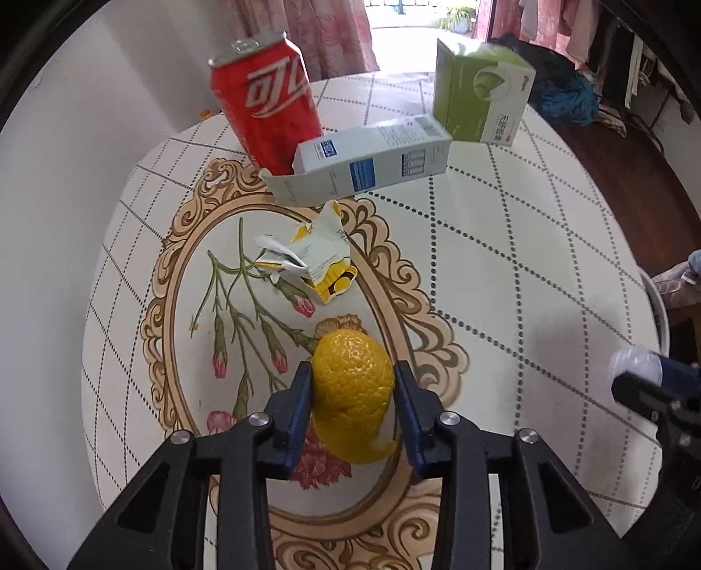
Q1. distance from camera to the red cola can @ (267,101)?
a) 5.2 cm b) 14.1 cm c) 23.1 cm d) 8.6 cm
A1. b) 14.1 cm

Q2. How far is the white-blue carton @ (373,160) from the red cola can @ (267,101)?
a) 8.7 cm b) 15.7 cm
A2. a) 8.7 cm

Q3. Estimate the distance from the camera to the spot at pixel (452,333).
a) 9.3 cm b) 15.0 cm c) 24.3 cm
A3. b) 15.0 cm

Q4. Estimate the camera's range to the yellow citrus peel @ (353,395).
a) 5.9 cm b) 10.0 cm
A4. b) 10.0 cm

Q5. distance from camera to the crumpled yellow-white wrapper @ (311,259)?
a) 32.5 cm b) 16.9 cm c) 62.3 cm
A5. b) 16.9 cm

Q6. what is distance of the white-blue carton @ (373,160) to the camera
a) 16.7 cm b) 26.2 cm c) 10.7 cm d) 6.8 cm
A6. a) 16.7 cm

Q7. Is the distance from the camera to the spot at pixel (379,156) smaller than the distance from the camera to the spot at pixel (272,232)?
a) Yes b) No
A7. a) Yes

Q8. what is distance of the green box @ (482,97) to the camera
a) 28.4 cm b) 52.6 cm c) 15.3 cm d) 97.7 cm
A8. c) 15.3 cm

